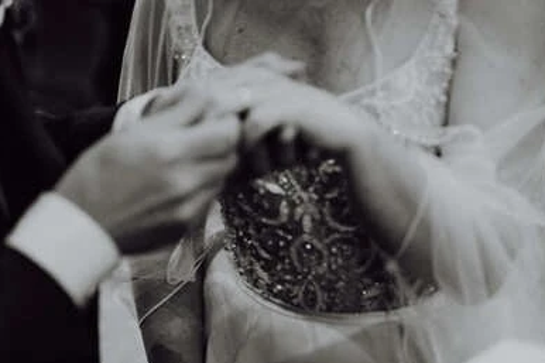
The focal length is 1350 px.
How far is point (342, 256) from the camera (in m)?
1.490
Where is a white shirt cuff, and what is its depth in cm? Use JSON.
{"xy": [65, 246], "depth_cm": 107.2}
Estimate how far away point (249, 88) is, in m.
1.190
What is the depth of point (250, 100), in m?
1.172
